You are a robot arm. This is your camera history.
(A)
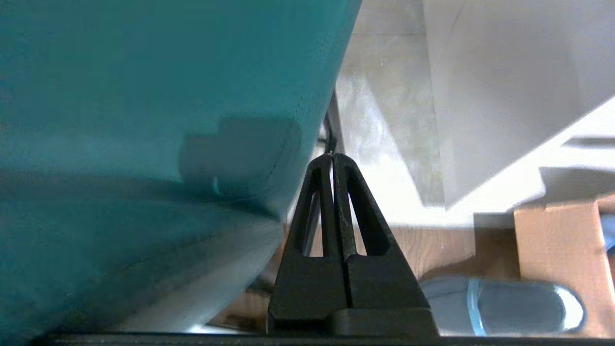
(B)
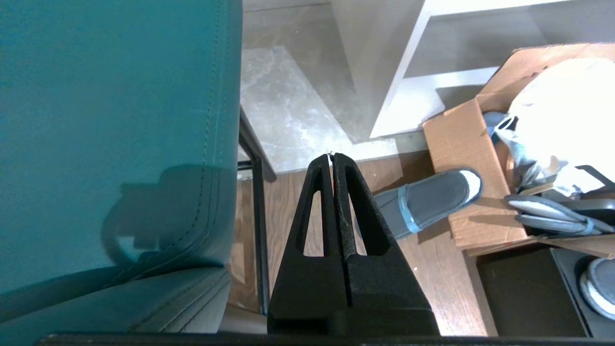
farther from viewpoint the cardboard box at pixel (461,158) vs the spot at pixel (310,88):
spot at pixel (310,88)
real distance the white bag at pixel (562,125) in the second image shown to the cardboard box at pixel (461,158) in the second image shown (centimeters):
17.4
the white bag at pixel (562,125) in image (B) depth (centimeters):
55.5
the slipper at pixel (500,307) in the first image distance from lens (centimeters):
53.0
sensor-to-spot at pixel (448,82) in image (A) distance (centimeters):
76.4
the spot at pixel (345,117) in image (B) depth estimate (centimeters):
87.6
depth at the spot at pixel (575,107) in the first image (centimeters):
33.3
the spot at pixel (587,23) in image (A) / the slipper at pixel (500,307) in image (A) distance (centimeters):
44.1
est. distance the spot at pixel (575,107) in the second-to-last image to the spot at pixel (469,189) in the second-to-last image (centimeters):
30.4
